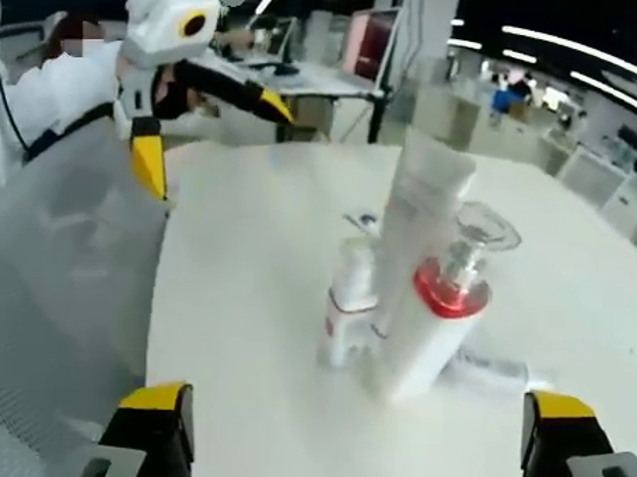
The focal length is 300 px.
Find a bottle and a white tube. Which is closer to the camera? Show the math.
Bottle: at (350, 297), depth: about 18.6 cm
White tube: at (434, 175), depth: about 16.2 cm
Comparison: 16.2 < 18.6
Answer: white tube
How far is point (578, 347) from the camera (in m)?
0.293
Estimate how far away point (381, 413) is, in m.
0.215
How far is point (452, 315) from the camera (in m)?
0.146
